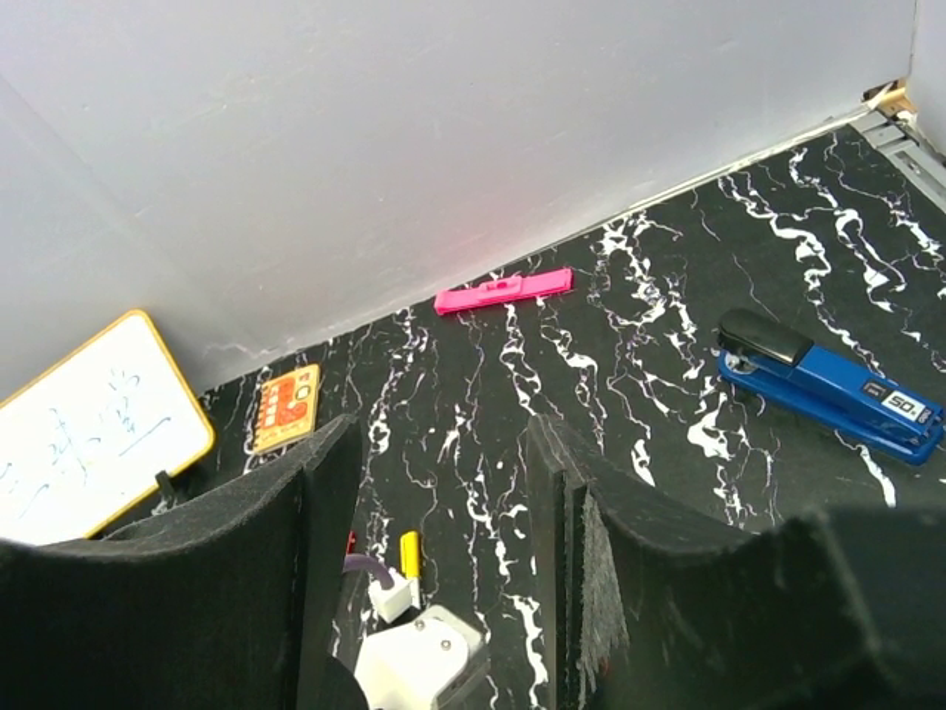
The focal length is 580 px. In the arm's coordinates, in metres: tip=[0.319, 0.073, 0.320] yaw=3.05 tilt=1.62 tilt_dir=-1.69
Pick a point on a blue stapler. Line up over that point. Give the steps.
Blue stapler: pixel (828, 388)
Spot straight below the gripper: (684, 688)
Error right in the image ≈ 0.142 m
Error up in the image ≈ 0.151 m
Image right, in the arm's axes = (cos(yaw), sin(yaw)) = (cos(3.05), sin(3.05)) = (-0.996, 0.091)
Image up, in the arm's axes = (-sin(yaw), cos(yaw)) = (-0.091, -0.996)
Move = error right × image right + error up × image up = 0.142 × (-0.996, 0.091) + 0.151 × (-0.091, -0.996) = (-0.155, -0.137) m
Goal = tip + move = (0.319, 0.073) + (-0.155, -0.137) = (0.164, -0.064) m
Distance to move = √((-0.155)² + (-0.137)²) = 0.207 m
Lined up before moving (within 0.02 m)? 0.207 ≥ 0.02, so no
